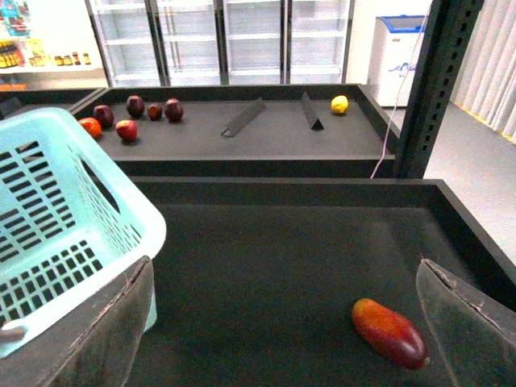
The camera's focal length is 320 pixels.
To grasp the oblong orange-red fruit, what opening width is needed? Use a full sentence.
The oblong orange-red fruit measures 64 millimetres across.
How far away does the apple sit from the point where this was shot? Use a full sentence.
The apple has a depth from the camera of 1159 millimetres.
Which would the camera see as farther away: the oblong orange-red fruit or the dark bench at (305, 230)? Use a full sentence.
Seen from the camera, of the oblong orange-red fruit and the dark bench the further one is the dark bench.
